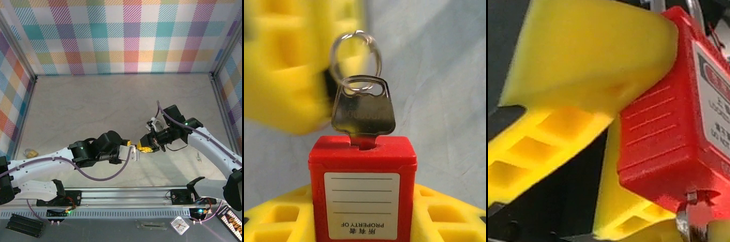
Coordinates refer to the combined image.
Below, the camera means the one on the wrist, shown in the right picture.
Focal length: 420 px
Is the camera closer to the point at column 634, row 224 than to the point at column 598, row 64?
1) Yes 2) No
2) No
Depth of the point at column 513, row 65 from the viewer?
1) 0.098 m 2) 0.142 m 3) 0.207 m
1) 0.098 m
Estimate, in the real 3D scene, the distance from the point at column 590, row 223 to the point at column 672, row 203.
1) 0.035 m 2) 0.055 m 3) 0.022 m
2) 0.055 m
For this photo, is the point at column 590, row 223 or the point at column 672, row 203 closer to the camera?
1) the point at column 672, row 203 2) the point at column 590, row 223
1) the point at column 672, row 203
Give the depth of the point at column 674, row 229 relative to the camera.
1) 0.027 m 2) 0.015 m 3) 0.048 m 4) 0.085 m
4) 0.085 m
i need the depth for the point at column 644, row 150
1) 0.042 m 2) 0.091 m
2) 0.091 m
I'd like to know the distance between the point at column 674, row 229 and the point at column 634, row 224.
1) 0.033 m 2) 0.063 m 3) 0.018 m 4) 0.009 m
2) 0.063 m
